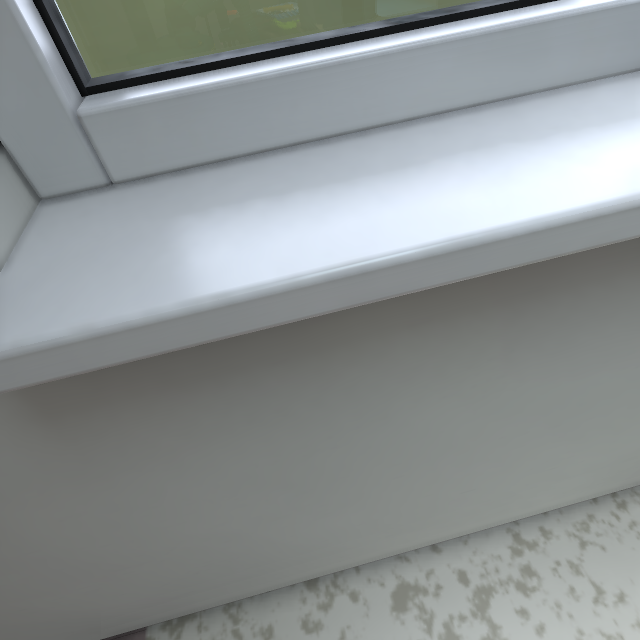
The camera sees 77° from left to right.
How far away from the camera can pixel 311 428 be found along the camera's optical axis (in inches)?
15.79

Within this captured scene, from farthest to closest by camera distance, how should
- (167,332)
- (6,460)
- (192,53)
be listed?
(192,53)
(6,460)
(167,332)

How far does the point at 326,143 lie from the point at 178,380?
8.20 inches

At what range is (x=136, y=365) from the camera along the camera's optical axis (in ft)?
0.942

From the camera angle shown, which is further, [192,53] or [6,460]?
[192,53]

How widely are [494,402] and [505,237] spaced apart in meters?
0.303

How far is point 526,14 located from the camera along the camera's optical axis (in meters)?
0.270

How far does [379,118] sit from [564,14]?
0.444 feet

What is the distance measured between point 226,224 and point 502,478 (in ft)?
2.021

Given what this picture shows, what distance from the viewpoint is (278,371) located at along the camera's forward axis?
1.072 ft

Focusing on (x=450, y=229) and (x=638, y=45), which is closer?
(x=450, y=229)

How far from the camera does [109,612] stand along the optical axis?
26.82 inches

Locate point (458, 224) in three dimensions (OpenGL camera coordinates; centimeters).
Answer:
(7.0, 4.8, -20.1)

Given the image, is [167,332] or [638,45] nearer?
[167,332]

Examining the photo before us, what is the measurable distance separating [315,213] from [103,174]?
0.159 metres

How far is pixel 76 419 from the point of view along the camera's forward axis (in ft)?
1.030

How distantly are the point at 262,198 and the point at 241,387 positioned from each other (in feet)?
0.523

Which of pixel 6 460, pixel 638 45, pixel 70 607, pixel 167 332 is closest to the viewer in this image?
pixel 167 332

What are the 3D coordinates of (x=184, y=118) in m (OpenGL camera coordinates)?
(-0.088, 0.131, -0.260)

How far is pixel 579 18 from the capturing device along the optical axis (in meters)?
0.270

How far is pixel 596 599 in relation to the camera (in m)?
0.741

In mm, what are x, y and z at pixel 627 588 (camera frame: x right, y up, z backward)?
(574, -501, -747)

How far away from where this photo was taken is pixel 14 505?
382 mm
